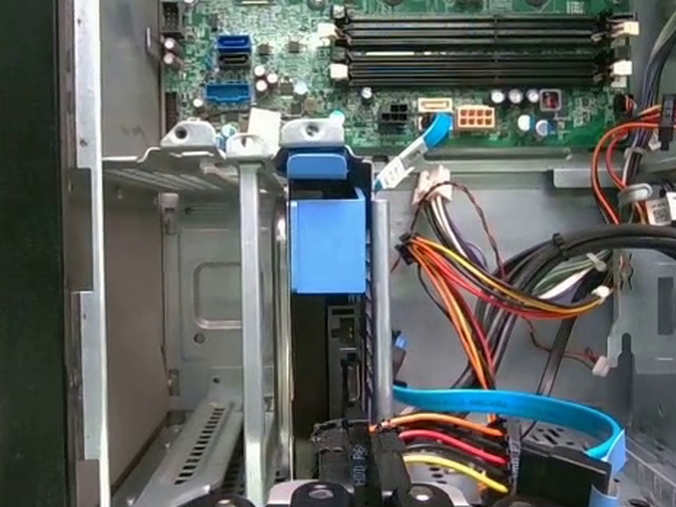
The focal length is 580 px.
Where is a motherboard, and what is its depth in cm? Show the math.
Location: (383, 3)
Opposite edges: (162, 14), (627, 14)
Apparent size = 627 - 162 = 465 px
Actual size ≈ 24.1 cm
Depth = focal length * actual size / apparent size = 580 * 24.1 / 465 = 30.1 cm
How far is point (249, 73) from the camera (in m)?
0.302
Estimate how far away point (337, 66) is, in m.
0.282
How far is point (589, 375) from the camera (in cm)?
32.0
